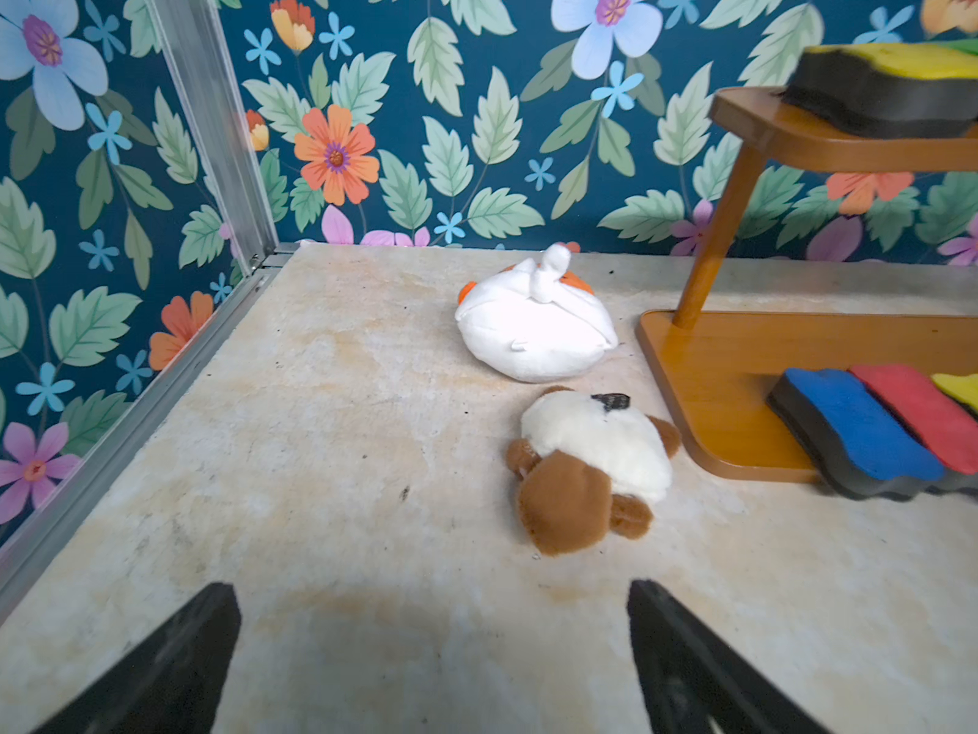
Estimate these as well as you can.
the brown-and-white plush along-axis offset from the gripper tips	0.098 m
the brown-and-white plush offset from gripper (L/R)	right by 0.074 m
